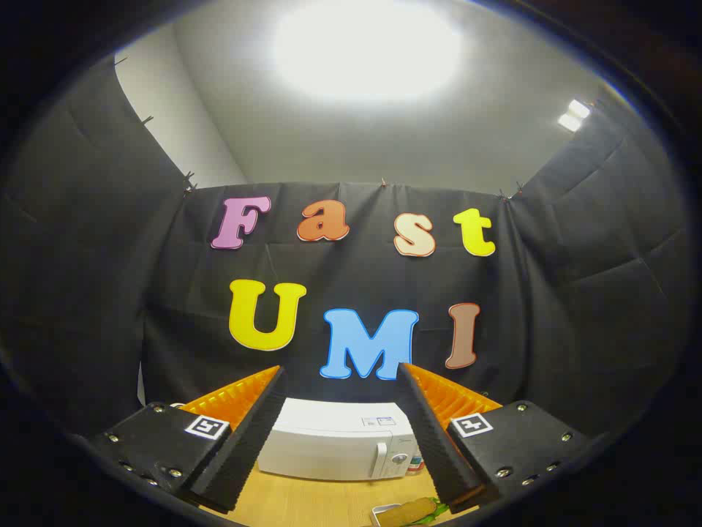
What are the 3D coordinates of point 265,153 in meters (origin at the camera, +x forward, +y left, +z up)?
(2.171, 0.881, 1.345)

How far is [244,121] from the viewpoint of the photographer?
1.780 metres

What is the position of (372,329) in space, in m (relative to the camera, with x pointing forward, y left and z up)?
(0.802, -0.076, -0.263)

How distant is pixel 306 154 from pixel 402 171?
102.3cm

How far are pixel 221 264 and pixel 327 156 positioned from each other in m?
1.844

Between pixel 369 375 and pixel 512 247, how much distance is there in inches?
35.98

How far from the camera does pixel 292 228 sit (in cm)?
101.6

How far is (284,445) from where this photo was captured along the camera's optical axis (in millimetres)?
393

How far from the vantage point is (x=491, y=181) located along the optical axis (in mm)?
2244

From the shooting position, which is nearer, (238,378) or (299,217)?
(238,378)

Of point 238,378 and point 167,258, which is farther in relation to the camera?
point 167,258

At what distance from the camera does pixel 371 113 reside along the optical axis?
1.747 meters

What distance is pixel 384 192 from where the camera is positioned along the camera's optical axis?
1.129 meters

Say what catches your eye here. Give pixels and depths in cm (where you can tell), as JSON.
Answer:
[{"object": "knob", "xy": [399, 460]}, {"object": "white microwave", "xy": [335, 438], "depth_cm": 41.3}, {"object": "wooden table", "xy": [313, 501]}]

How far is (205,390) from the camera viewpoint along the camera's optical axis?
675 mm

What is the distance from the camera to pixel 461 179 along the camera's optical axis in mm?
2319

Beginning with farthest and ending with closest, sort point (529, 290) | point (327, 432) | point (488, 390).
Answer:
1. point (529, 290)
2. point (488, 390)
3. point (327, 432)

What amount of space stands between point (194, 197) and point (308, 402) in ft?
4.212
